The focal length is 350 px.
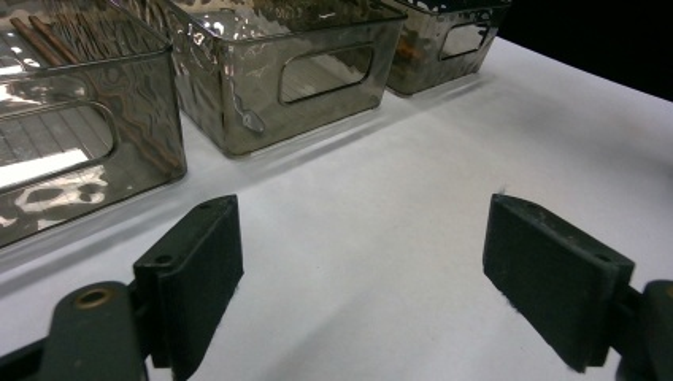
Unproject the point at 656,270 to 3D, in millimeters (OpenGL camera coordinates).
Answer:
(196, -49, -209)

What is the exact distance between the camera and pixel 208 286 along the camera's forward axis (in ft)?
0.251

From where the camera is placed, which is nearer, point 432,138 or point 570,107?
point 432,138

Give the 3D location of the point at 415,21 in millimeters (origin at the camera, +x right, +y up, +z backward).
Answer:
(65, 139, -282)

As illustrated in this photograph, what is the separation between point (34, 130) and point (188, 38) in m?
0.090

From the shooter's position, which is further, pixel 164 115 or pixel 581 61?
pixel 581 61

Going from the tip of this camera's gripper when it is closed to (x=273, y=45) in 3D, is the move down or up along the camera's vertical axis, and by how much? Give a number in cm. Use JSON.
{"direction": "up", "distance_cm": 8.6}

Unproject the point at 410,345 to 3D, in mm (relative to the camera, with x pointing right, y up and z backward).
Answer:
(32, -68, -151)

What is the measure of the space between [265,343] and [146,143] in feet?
0.370

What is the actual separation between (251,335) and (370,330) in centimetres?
5.1

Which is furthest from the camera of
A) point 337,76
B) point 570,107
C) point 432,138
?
point 570,107

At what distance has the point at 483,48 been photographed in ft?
1.227

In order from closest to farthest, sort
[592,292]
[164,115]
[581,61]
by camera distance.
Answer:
[592,292], [164,115], [581,61]

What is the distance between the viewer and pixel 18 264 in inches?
5.86

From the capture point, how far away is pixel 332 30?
20.7 cm

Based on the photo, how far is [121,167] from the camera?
168mm

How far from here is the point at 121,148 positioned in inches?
6.40

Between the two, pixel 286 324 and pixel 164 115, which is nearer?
pixel 286 324

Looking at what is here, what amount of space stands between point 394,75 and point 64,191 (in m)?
0.266

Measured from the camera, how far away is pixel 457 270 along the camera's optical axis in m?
0.185

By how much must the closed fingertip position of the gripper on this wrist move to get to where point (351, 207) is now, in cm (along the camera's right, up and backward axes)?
(0.0, -0.2, -9.5)

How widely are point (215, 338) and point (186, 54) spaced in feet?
0.525

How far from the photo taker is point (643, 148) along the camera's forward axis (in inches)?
12.93

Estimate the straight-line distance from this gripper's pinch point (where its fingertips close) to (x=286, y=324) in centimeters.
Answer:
6.9

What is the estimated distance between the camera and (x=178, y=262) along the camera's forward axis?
0.066 m

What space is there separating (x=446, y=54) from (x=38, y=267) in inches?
13.27

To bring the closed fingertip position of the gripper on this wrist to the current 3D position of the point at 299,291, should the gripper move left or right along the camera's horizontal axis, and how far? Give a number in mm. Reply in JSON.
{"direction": "left", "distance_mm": 27}
